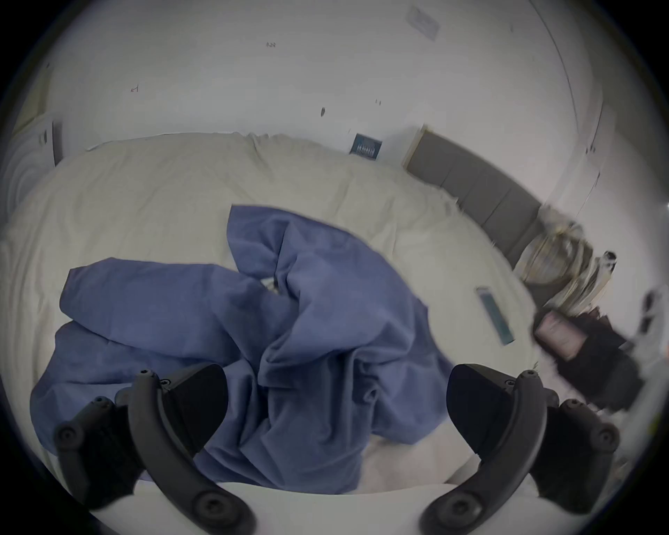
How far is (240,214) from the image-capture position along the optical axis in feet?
0.905

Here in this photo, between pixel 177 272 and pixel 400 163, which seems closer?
pixel 177 272

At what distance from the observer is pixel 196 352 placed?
0.136 meters

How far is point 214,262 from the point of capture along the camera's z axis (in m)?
0.220

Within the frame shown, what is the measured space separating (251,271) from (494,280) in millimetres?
623

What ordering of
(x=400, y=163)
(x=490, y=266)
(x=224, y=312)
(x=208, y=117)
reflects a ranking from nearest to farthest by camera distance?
(x=224, y=312), (x=490, y=266), (x=208, y=117), (x=400, y=163)

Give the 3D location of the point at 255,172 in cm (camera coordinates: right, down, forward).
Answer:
(-18.8, -22.7, 41.3)

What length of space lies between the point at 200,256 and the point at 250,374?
16.6cm

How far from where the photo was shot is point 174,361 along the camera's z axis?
12.4cm

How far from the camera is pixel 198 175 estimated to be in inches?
13.23

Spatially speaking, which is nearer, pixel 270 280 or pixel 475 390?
pixel 475 390

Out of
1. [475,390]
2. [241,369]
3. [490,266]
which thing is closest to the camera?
[475,390]

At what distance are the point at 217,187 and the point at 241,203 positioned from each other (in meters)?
0.080

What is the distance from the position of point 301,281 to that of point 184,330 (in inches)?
5.03

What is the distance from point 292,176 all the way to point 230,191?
0.176 m

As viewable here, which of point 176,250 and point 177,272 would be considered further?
point 176,250

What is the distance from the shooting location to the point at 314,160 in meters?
0.608

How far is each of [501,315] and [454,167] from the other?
73.7 cm

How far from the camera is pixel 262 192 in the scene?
1.177ft

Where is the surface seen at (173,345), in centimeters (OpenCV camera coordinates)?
(-14.7, 7.0, 13.2)

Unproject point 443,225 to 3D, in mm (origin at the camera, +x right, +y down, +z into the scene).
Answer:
(346, -136, 563)

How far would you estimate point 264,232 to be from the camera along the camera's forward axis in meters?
0.255

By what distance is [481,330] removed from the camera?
32.1 centimetres
